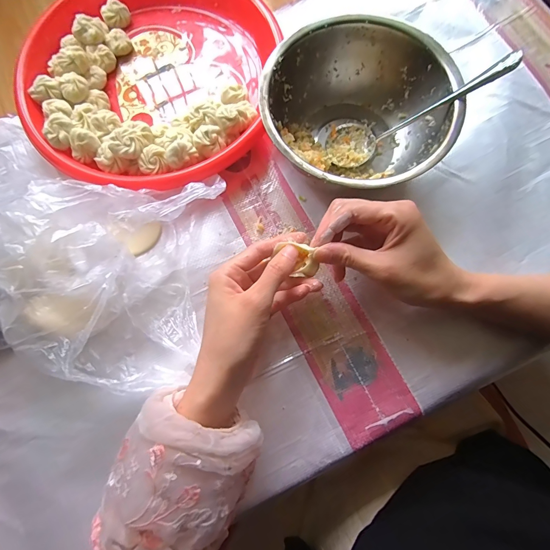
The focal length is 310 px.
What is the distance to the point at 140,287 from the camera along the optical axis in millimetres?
311

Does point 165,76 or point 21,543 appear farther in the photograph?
point 165,76

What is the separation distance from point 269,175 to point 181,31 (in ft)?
0.777

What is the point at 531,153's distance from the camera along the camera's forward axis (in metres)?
0.350

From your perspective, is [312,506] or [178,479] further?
[312,506]

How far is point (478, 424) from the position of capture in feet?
1.416

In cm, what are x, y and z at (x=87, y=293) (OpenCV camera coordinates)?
(-17.1, 1.6, 28.6)

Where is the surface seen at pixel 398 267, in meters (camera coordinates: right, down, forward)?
(0.097, -0.006, 0.245)

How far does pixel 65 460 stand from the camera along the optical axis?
0.283 m

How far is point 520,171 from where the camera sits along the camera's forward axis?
345mm

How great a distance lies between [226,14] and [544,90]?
15.64 inches

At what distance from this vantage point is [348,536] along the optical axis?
351mm

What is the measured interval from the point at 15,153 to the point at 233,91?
264 millimetres

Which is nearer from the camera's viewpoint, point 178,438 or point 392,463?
point 178,438

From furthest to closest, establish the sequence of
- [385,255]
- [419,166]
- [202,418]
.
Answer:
[419,166]
[385,255]
[202,418]

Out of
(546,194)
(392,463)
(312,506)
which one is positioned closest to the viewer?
(546,194)

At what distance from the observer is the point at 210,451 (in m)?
0.209

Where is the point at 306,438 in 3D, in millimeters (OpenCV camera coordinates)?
(29, 150, 289)

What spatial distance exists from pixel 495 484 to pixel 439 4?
555 millimetres

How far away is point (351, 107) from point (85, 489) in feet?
1.579

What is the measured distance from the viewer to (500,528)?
23.5 centimetres

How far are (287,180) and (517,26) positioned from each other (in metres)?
0.357

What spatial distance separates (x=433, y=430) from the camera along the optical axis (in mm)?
394
